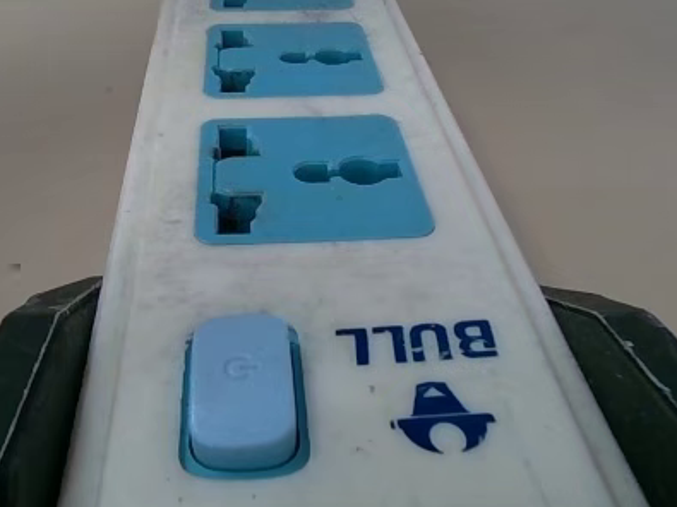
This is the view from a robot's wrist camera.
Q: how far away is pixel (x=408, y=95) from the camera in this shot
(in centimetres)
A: 12.1
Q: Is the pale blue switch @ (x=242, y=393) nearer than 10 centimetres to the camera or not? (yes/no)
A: Yes
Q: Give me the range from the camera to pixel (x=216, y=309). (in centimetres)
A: 7.8
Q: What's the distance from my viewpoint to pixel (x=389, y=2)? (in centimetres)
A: 15.3
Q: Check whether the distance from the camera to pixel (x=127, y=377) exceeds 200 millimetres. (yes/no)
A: No
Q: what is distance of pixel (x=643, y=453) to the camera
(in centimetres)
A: 7.1
